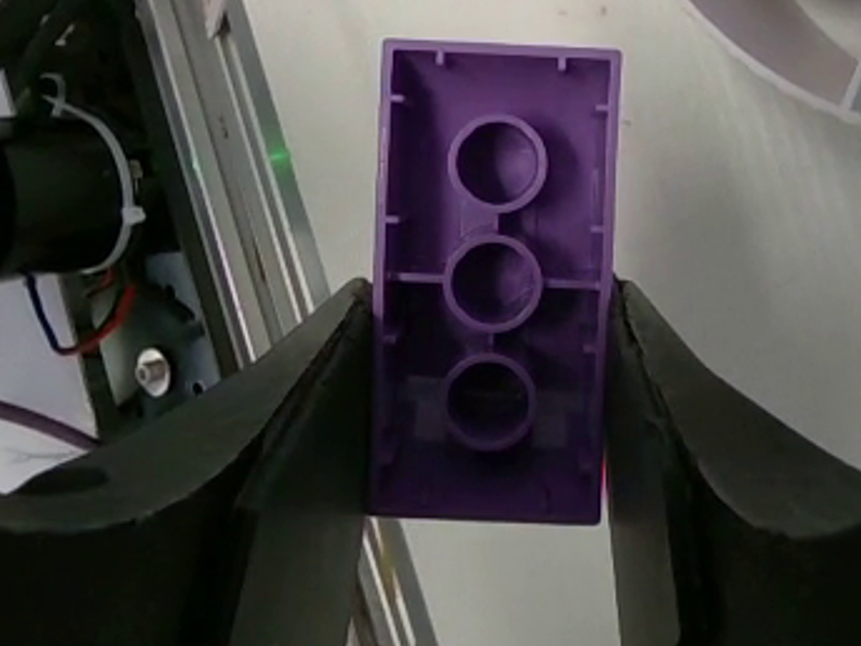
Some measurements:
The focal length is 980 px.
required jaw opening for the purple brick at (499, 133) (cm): 3.2
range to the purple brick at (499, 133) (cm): 13.8
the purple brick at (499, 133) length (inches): 2.6
